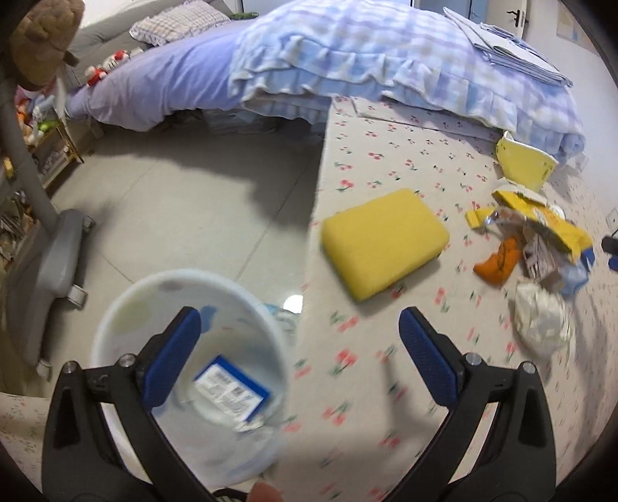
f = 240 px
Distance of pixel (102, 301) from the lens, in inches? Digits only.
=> 18.7
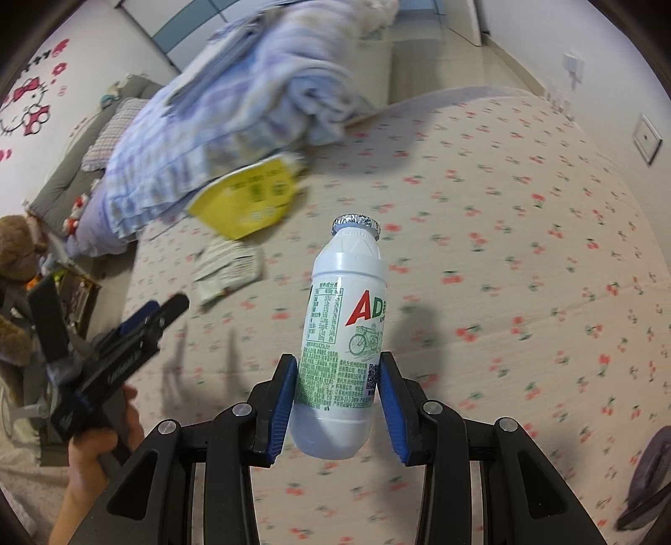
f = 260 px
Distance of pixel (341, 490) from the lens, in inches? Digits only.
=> 6.2
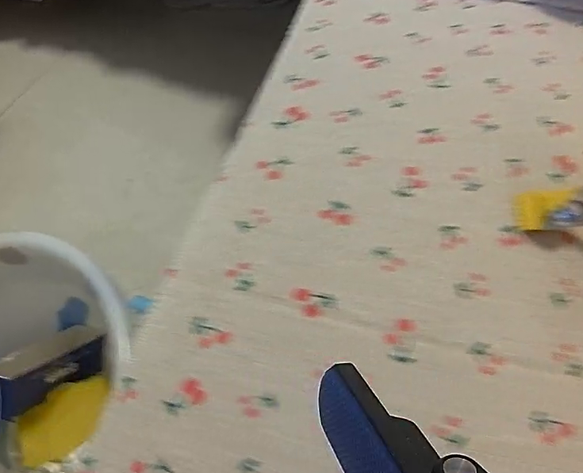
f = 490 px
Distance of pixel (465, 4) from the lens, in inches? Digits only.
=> 11.9
